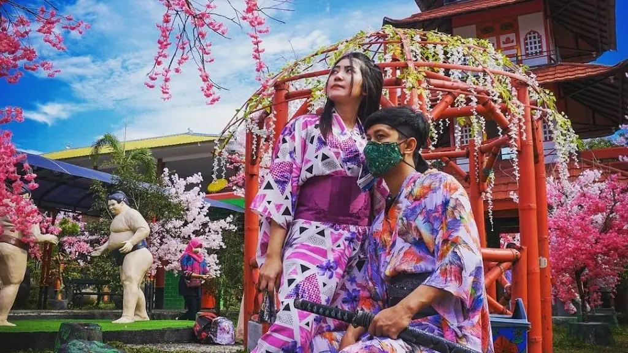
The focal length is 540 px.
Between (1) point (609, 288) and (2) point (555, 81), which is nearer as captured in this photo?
(1) point (609, 288)

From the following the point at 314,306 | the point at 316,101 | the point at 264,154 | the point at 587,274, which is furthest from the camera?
the point at 587,274

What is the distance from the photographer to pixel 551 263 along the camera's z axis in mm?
9672

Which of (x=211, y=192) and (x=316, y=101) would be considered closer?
(x=316, y=101)

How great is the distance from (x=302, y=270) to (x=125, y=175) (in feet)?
32.5

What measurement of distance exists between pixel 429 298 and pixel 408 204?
14.3 inches

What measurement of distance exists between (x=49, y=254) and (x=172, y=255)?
8.95 ft

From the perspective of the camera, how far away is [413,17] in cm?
1555

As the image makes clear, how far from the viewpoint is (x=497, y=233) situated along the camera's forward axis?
13.5 meters

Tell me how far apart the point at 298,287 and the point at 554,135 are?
4.06m

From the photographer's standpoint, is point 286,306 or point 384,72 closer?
point 286,306

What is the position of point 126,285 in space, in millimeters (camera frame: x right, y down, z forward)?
(-2628, 1530, 7559)

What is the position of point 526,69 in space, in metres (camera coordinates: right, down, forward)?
(2.02, -1.02, 5.14)

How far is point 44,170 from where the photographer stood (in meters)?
10.1

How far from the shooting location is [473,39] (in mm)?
4605

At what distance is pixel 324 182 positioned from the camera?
2.24m

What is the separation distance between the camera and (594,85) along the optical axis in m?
13.4

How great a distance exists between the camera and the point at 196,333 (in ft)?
24.7

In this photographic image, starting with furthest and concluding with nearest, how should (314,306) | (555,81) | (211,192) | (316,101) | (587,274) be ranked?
(211,192) → (555,81) → (587,274) → (316,101) → (314,306)

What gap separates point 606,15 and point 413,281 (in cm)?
1527

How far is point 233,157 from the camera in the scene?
679 centimetres

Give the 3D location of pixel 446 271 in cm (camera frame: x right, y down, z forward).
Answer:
(43, 31, 177)

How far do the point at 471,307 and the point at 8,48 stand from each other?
4448 mm
